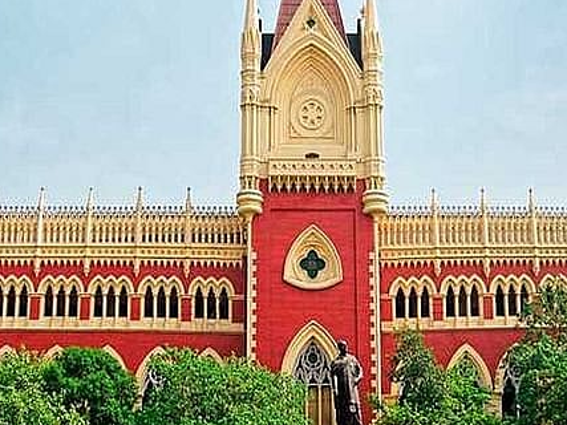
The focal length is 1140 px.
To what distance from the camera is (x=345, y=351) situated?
2403cm

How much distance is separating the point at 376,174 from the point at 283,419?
1319 cm

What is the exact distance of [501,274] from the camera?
4480cm

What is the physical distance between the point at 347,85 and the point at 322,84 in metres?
1.12

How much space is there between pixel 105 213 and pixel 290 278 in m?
8.22

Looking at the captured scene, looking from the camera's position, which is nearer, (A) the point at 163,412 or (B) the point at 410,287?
(A) the point at 163,412

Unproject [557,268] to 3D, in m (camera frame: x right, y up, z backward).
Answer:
(10.85, -2.24, -44.83)

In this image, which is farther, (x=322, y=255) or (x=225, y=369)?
(x=322, y=255)

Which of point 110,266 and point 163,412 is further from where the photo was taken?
point 110,266

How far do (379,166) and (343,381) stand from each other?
21.9m

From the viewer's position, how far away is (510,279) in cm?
4476

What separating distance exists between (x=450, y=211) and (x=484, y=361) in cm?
624

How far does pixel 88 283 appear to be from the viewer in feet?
149

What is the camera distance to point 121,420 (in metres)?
37.2

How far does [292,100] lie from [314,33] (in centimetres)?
288

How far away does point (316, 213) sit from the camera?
44.9 m

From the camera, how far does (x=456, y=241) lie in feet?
149

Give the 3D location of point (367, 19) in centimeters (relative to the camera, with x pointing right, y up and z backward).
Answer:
(350, 808, -4759)

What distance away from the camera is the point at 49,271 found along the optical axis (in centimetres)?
4553

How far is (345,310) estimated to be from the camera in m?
43.6

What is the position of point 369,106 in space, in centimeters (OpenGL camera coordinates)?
(348, 425, -4581)
